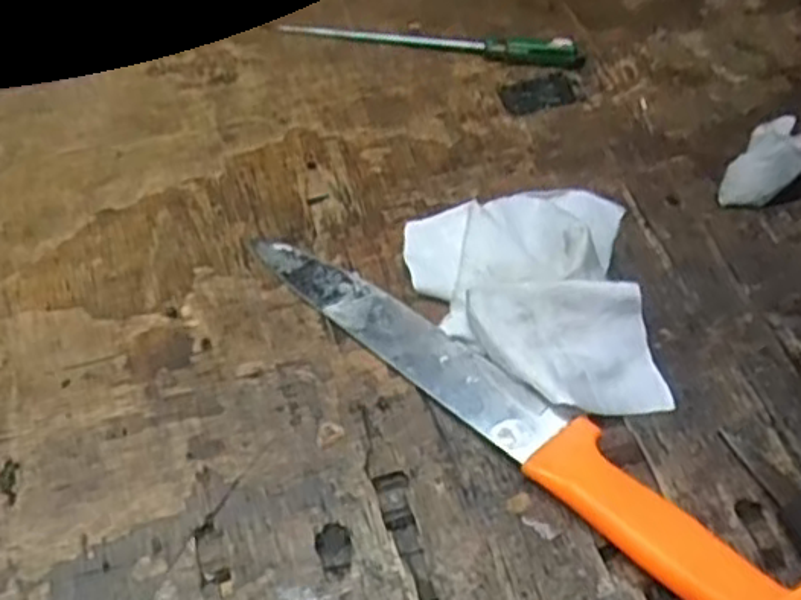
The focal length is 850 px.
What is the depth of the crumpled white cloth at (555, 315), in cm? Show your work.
Edge pixels: (405, 225), (674, 407)
Real span across the line of sight ≈ 15.5 cm
Apparent span = √((674 - 405)² + (407 - 225)²) = 325 px
Distance = focal length × real span / apparent span = 850 × 15.5 / 325 = 40.5 cm
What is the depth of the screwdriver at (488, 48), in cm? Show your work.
Edge pixels: (282, 32), (577, 45)
Real span across the line of sight ≈ 18.0 cm
Apparent span = √((577 - 282)² + (45 - 32)²) = 295 px
Distance = focal length × real span / apparent span = 850 × 18.0 / 295 = 51.9 cm
